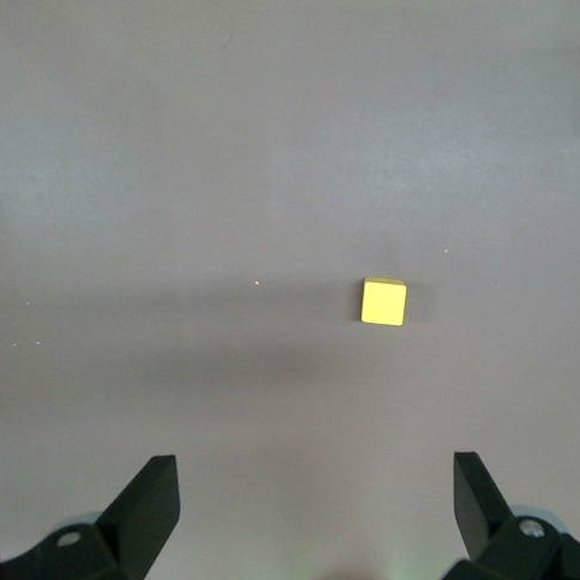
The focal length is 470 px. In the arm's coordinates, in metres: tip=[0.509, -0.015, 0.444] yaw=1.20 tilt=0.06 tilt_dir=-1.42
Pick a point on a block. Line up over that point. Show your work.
Block: at (383, 302)
Where the gripper would land: (354, 286)
Gap right in the picture ~ 0.037 m
Gap up in the picture ~ -0.013 m
Picture right, in the arm's axes = (cos(yaw), sin(yaw)) = (cos(1.20), sin(1.20)) = (0.362, 0.932)
Picture up, in the arm's axes = (-sin(yaw), cos(yaw)) = (-0.932, 0.362)
Move = gap right * picture right + gap up * picture up = 0.037 * (0.362, 0.932) + (-0.013) * (-0.932, 0.362) = (0.026, 0.030) m
New position = tip + move = (0.509, -0.015) + (0.026, 0.030) = (0.535, 0.015) m
Distance to move = sqrt(0.026**2 + 0.030**2) = 0.040 m
Lined up before moving (within 0.02 m)? 0.040 >= 0.02, so no
